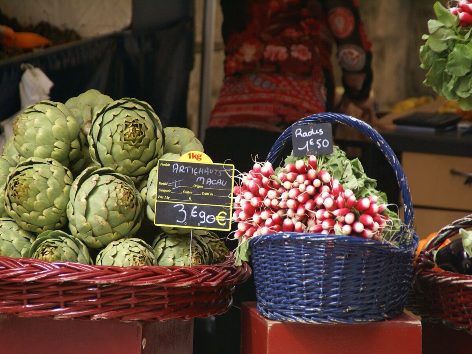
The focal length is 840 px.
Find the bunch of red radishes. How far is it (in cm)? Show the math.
Position in the image: (302, 203)
Endpoints: (234, 194), (387, 215)
Span in pixels = √((387 - 234)² + (215 - 194)²) = 154 px
Actual span ≈ 25.7 cm
Depth = focal length × actual span / span in pixels = 840 × 25.7 / 154 = 140.2 cm
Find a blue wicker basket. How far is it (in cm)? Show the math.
Position in the image: (334, 260)
Endpoints: (307, 321), (386, 144)
Span in pixels = √((386 - 307)² + (321 - 144)²) = 194 px
Actual span ≈ 31.4 cm
Depth = focal length × actual span / span in pixels = 840 × 31.4 / 194 = 136.0 cm
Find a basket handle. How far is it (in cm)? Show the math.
Position in the image: (368, 134)
Endpoints: (297, 121), (406, 182)
Span in pixels = √((406 - 297)² + (182 - 121)²) = 125 px
Actual span ≈ 21.3 cm
Depth = focal length × actual span / span in pixels = 840 × 21.3 / 125 = 143.1 cm
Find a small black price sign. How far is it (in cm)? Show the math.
Position in the image: (194, 193)
Endpoints: (157, 187), (231, 198)
Span in pixels = √((231 - 157)² + (198 - 187)²) = 75 px
Actual span ≈ 12.9 cm
Depth = focal length × actual span / span in pixels = 840 × 12.9 / 75 = 144.5 cm
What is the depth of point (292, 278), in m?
1.36
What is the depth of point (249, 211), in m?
1.44
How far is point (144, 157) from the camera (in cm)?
151.7
